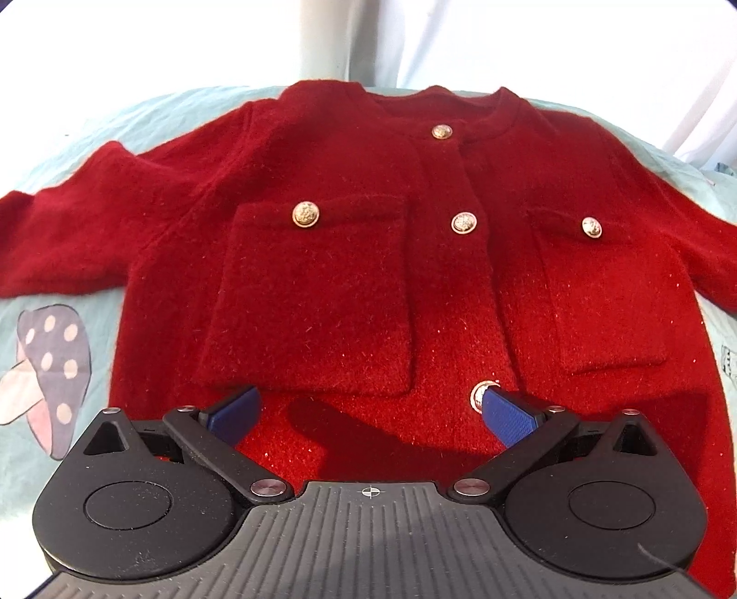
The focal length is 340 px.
**Question:** What depth would a depth sensor at the camera report for the spot at pixel <615, 327> in centimeters?
**Answer:** 19.0 centimetres

**Question:** Check whether the distance from the camera to the spot at pixel <240, 165> exceeds 50 centimetres. Return a boolean.
**Answer:** False

**Question:** Can you estimate how far the spot at pixel <615, 327> is from the spot at pixel <150, 90> in centimeters?
**Answer:** 59.0 centimetres

